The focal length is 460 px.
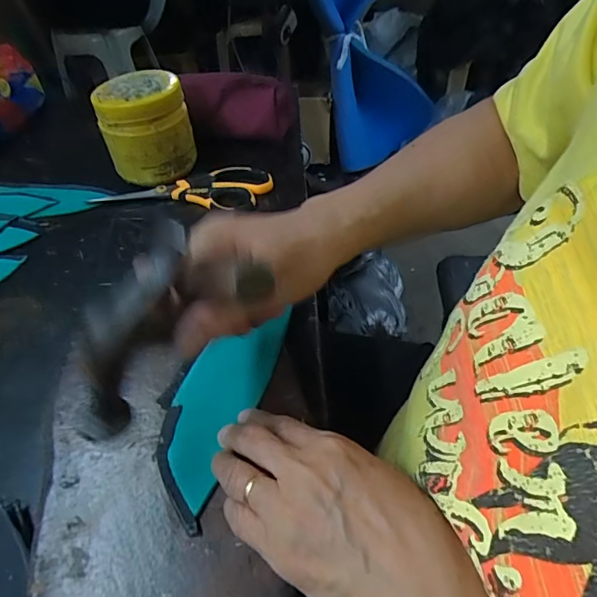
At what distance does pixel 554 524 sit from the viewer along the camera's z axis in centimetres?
15.3

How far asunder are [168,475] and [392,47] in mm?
1764

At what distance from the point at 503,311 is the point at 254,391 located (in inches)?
7.00

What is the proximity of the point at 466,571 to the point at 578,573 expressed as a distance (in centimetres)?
5.9

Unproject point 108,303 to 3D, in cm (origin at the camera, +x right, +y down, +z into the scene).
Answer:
(-17.3, 0.5, 41.5)

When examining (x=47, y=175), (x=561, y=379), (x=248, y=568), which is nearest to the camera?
(x=561, y=379)

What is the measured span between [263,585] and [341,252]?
0.622 feet

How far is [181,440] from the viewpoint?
0.980 ft

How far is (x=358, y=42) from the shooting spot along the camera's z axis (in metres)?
1.53

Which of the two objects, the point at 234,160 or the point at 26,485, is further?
the point at 234,160

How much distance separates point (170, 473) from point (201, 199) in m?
0.31

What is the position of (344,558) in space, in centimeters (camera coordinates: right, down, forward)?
(2.0, 11.3, 19.8)

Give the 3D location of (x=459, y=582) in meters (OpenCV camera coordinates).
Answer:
(0.066, 0.116, 0.187)

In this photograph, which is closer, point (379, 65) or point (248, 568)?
point (248, 568)

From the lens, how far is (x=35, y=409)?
1.142 ft

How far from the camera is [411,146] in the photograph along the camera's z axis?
34.0 centimetres

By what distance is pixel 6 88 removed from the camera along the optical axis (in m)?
0.63

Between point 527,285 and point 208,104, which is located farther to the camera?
point 208,104

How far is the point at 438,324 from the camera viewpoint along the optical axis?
1333 millimetres

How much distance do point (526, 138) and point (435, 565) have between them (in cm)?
25.5

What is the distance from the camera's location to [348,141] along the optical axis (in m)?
1.70

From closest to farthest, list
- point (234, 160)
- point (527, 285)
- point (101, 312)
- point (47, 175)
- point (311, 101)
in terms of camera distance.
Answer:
point (527, 285) < point (101, 312) < point (234, 160) < point (47, 175) < point (311, 101)

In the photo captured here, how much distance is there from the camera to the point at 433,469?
23.2 centimetres
